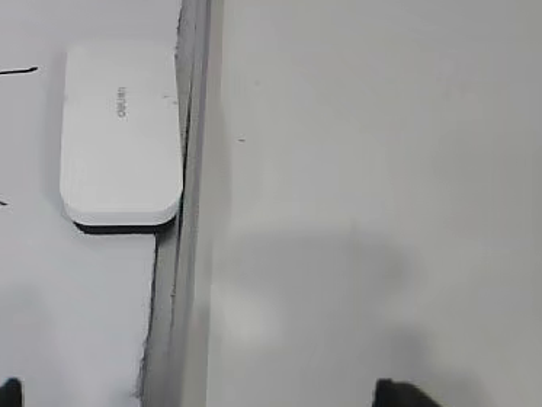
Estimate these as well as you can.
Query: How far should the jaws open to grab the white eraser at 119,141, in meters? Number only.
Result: 0.060
